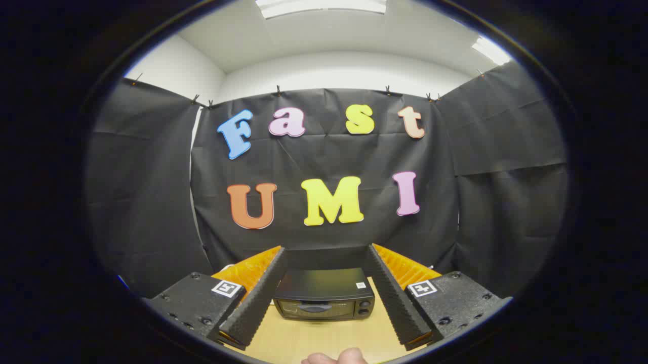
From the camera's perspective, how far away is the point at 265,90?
37.96 inches

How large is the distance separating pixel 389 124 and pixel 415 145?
25.1 cm

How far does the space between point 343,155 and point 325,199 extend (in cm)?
32.4

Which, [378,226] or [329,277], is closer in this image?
[329,277]

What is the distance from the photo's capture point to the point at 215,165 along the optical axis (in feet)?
2.80

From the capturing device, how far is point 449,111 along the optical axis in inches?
35.32

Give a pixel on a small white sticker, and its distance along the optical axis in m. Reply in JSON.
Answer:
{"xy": [360, 285], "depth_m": 0.463}

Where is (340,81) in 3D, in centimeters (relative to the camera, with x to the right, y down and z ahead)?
(10.0, -96.6, 106.4)

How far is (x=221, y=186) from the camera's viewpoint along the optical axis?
2.789ft

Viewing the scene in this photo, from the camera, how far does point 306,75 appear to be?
1.07m

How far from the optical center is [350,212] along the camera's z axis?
925mm

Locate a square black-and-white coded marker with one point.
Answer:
[226, 288]

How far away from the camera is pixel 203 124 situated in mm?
831

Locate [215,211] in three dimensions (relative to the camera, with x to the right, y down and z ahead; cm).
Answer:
(-69.5, 19.1, 81.0)

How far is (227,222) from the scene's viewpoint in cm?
82.0

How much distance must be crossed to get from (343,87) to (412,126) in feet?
2.07

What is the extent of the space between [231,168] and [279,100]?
0.62m

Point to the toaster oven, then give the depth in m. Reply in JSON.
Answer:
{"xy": [324, 299], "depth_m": 0.385}

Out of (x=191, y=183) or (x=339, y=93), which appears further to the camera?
(x=339, y=93)

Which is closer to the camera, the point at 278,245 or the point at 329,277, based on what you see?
the point at 329,277
